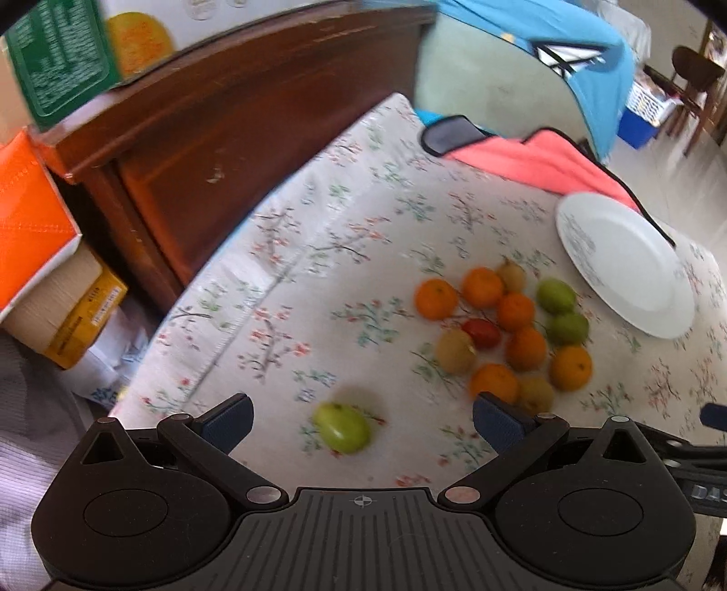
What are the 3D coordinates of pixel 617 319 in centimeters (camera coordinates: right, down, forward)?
(23.5, 0.4, 25.2)

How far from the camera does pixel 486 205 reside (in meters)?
0.325

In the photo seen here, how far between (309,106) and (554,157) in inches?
11.53

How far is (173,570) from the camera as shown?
0.036 m

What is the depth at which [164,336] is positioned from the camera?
220 mm

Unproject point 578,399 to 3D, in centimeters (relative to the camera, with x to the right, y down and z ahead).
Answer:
(16.3, 6.5, 21.6)

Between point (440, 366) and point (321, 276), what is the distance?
0.120m

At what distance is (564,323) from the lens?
0.748 ft

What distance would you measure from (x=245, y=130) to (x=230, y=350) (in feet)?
0.560

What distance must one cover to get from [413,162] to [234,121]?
0.737 feet

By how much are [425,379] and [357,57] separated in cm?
32.2

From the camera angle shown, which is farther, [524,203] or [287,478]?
[524,203]

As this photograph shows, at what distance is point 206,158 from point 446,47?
0.401 m

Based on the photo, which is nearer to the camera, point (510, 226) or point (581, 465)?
point (581, 465)

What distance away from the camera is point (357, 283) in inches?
10.58

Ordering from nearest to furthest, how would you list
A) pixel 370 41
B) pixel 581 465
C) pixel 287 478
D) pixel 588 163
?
pixel 581 465 < pixel 287 478 < pixel 370 41 < pixel 588 163

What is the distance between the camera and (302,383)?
22.6 cm

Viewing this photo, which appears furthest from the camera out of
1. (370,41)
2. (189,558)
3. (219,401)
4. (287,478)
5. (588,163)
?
(588,163)

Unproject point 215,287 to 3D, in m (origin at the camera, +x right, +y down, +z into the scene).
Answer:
(-0.114, -0.020, 0.242)

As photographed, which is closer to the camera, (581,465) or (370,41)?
(581,465)

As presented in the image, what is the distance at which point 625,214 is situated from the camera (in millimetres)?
325

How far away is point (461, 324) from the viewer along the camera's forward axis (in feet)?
0.781

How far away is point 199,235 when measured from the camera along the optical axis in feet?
0.798
